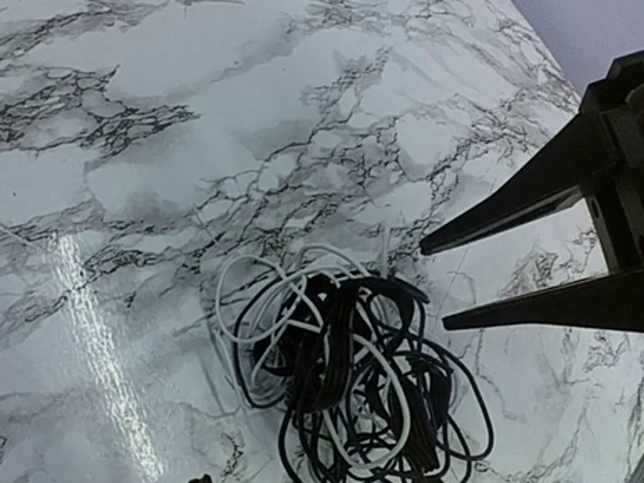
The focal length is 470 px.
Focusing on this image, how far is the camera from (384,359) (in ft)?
0.60

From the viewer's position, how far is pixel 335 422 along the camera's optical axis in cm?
19.6

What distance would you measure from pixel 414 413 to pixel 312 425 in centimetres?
5.0

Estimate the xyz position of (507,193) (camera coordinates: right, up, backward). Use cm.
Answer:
(6.2, 1.6, -14.7)

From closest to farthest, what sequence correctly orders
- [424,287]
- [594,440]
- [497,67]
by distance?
[424,287] → [594,440] → [497,67]

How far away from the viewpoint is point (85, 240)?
19.5 cm

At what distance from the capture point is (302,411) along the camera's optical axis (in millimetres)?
187

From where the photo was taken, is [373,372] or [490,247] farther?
[490,247]

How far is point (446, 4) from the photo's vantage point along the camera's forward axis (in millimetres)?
472

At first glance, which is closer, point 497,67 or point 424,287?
point 424,287

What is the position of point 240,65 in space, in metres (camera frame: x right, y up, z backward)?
(-0.052, 0.113, -0.283)

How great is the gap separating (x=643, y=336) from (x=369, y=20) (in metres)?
0.41

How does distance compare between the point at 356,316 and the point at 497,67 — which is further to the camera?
the point at 497,67

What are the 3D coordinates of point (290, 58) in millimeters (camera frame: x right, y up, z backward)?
(-22, 127, -307)

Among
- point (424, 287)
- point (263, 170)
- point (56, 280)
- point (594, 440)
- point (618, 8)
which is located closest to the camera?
point (56, 280)

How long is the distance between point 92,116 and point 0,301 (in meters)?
0.11

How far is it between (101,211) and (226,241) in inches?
2.50

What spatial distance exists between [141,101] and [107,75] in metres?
0.03

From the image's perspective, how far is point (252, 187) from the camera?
25.0cm

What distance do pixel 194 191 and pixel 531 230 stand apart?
10.71 inches

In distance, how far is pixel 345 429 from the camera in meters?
0.20

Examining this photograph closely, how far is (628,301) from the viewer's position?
4.77 inches

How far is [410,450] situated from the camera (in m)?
0.18
